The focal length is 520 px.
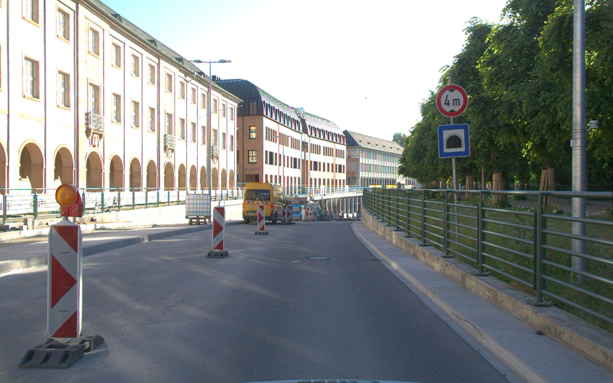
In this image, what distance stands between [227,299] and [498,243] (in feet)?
12.8

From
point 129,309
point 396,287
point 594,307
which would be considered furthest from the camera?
point 396,287

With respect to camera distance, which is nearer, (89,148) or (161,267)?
(161,267)

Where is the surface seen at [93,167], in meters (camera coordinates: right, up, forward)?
(-15.52, 1.44, 36.67)

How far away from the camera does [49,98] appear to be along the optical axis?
29.9 m

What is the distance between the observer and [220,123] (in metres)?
65.0

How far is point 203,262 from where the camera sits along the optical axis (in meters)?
11.5

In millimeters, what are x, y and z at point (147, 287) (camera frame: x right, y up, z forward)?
(-2639, -1515, 8309)

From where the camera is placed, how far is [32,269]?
10.0m

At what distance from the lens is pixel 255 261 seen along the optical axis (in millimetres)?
11916

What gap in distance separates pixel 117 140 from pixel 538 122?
1219 inches

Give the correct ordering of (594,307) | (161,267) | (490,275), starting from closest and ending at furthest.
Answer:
(594,307)
(490,275)
(161,267)

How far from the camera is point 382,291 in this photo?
27.2 feet

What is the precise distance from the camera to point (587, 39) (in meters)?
6.66

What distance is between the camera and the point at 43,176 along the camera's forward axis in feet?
97.2

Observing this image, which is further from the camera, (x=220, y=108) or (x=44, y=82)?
(x=220, y=108)

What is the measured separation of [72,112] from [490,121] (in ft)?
82.7

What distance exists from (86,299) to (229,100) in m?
66.0

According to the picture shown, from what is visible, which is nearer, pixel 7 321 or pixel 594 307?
pixel 594 307

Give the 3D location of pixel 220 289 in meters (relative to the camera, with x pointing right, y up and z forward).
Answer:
(-1.45, -1.54, 8.24)

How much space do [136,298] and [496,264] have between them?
5.42 metres

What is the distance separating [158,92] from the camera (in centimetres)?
4723

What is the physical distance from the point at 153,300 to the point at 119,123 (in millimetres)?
34957
